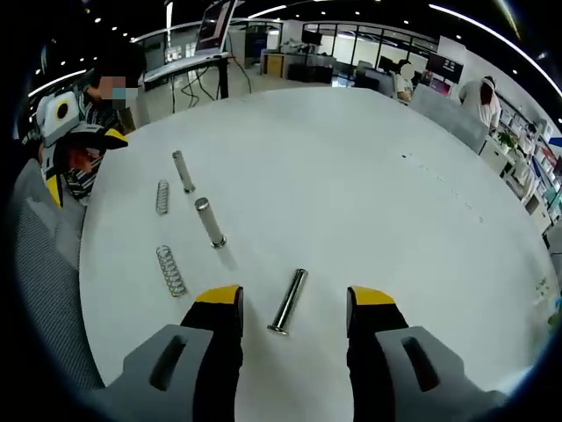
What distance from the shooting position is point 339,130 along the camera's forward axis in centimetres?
36.2

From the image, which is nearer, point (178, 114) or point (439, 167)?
point (439, 167)

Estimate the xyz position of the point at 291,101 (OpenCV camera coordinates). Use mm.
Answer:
(8, -309, 478)

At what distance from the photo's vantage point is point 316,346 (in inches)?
4.51

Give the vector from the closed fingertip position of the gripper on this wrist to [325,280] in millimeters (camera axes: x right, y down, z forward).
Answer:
(29, 2, 28)

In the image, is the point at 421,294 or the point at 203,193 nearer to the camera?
the point at 421,294

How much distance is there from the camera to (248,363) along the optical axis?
10.2cm

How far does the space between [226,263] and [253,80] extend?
456.0cm

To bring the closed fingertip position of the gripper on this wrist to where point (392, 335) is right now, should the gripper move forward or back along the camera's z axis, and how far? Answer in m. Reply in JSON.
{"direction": "back", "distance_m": 0.073}

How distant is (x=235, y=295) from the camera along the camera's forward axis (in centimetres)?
9.2

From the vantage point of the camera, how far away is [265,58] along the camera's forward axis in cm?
365.0

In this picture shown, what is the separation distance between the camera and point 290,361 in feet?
0.347

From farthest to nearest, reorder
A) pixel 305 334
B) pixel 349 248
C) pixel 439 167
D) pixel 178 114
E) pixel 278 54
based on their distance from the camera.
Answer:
pixel 278 54 → pixel 178 114 → pixel 439 167 → pixel 349 248 → pixel 305 334

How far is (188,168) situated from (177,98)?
3.266m

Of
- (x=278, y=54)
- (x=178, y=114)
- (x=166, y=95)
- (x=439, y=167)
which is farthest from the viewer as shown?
(x=278, y=54)

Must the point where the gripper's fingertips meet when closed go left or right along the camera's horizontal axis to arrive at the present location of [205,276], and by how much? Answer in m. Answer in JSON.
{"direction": "left", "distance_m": 0.079}

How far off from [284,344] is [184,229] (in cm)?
15.2

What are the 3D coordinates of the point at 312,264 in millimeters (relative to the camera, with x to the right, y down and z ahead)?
(22, 51, 164)

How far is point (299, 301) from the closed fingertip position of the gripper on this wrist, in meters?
0.022

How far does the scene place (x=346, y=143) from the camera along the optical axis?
32.4 centimetres

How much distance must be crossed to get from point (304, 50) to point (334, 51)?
2.996 ft

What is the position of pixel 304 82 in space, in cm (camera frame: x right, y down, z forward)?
(39.2, -307.5, 378.6)

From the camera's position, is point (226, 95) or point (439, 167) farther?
point (226, 95)

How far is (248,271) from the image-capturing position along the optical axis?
0.512ft

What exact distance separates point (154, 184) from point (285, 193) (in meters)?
0.197

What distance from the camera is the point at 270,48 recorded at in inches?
143.28

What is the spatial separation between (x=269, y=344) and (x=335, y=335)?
53 mm
